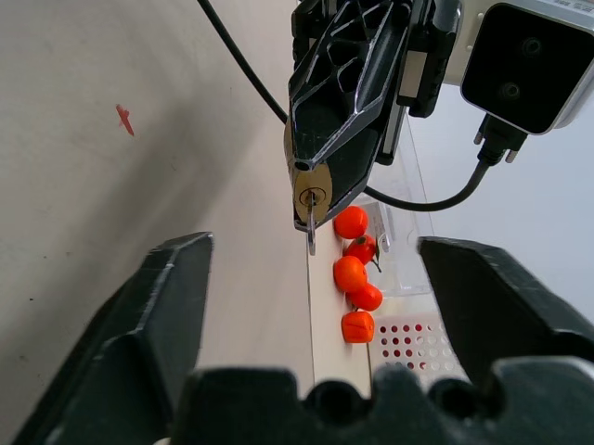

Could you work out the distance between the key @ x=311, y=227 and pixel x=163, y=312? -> 2.3 inches
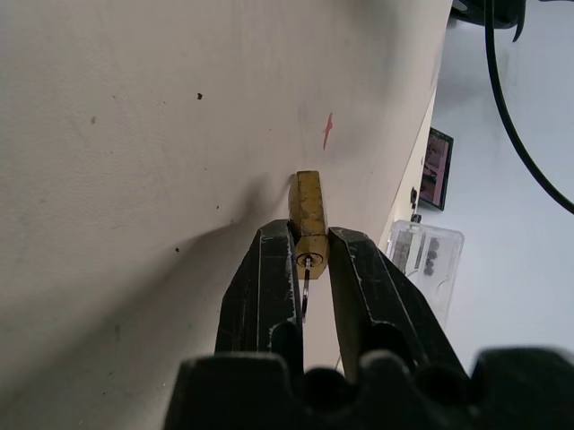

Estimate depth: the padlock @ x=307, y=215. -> 4.3 inches
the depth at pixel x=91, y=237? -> 2.5 inches
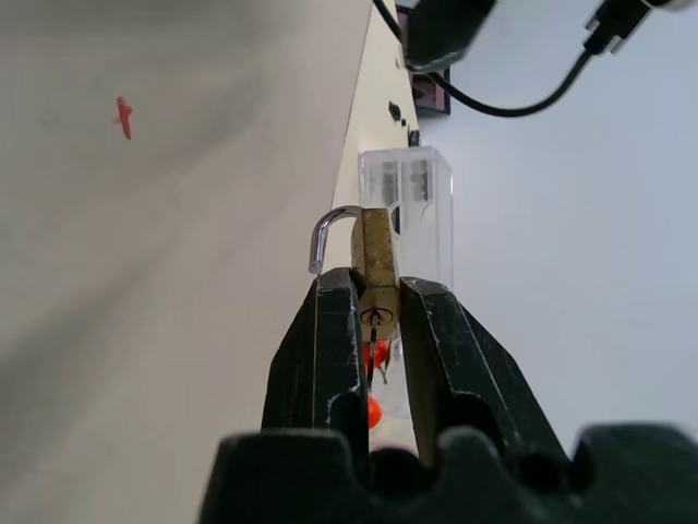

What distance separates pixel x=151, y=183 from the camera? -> 6.8 inches
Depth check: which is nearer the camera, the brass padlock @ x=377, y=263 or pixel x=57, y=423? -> the brass padlock @ x=377, y=263
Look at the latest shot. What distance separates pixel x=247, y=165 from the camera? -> 9.5 inches
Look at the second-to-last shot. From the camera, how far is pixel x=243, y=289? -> 3.2 inches
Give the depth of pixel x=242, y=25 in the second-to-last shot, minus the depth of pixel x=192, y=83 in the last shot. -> -4.3 inches
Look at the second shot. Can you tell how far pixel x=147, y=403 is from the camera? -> 3.4 inches
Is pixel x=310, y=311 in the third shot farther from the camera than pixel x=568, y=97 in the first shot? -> no
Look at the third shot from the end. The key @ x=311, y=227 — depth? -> 4.5 inches
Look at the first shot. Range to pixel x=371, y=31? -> 4.4 inches
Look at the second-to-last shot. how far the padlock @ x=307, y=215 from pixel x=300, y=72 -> 2.0 inches
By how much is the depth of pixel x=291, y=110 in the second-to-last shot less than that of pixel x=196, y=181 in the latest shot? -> 3.1 inches
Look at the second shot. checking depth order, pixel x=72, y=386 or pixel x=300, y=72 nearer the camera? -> pixel x=72, y=386
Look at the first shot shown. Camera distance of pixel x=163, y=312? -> 2.6 inches
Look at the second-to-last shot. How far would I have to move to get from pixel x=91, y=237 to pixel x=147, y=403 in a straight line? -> 1.9 inches
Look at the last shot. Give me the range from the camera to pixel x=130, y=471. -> 6.1 inches
